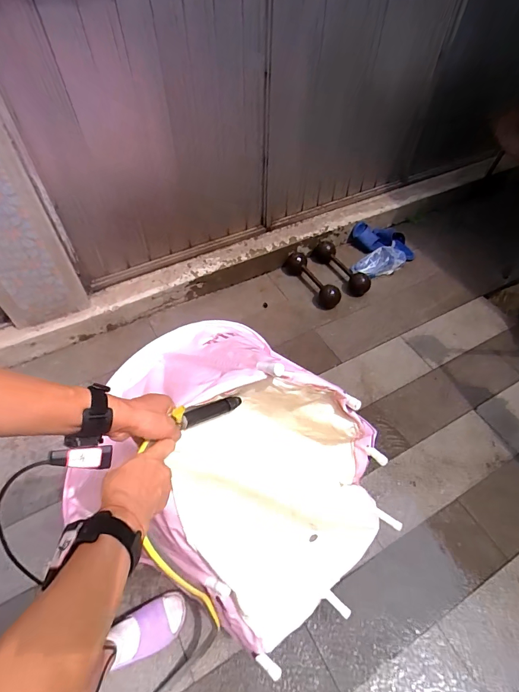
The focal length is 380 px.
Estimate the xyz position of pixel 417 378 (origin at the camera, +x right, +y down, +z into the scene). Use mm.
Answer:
(609, 125, 1458)

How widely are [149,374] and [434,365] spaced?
1091mm

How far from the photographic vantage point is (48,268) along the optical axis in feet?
4.31

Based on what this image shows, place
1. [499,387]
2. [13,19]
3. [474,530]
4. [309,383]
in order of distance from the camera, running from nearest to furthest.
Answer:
[309,383]
[13,19]
[474,530]
[499,387]

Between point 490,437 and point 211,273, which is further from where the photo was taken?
point 211,273

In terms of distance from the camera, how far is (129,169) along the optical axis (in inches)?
49.99

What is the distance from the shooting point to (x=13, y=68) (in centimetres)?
98.5

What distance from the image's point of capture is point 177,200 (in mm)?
1427

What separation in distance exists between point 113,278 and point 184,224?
0.37 meters

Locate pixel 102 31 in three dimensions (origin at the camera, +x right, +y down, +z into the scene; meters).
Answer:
(-0.399, -0.801, 0.962)

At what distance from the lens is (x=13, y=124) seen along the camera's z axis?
3.341ft

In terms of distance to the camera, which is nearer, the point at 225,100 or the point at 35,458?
the point at 225,100

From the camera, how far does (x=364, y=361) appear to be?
1.50 m

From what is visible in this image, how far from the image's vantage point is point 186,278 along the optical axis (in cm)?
162.7

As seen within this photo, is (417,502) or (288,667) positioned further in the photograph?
(417,502)

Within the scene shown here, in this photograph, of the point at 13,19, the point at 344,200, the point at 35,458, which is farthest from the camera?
the point at 344,200

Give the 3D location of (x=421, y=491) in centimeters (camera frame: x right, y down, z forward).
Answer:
(51.9, 46.6, 121.0)

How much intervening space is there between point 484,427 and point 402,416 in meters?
0.29

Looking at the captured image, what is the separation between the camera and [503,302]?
176.6 centimetres

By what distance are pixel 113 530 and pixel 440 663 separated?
1.01 metres

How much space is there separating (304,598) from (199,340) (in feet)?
2.37

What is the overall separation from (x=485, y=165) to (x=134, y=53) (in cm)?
202.8

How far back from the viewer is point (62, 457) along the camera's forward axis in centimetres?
45.2
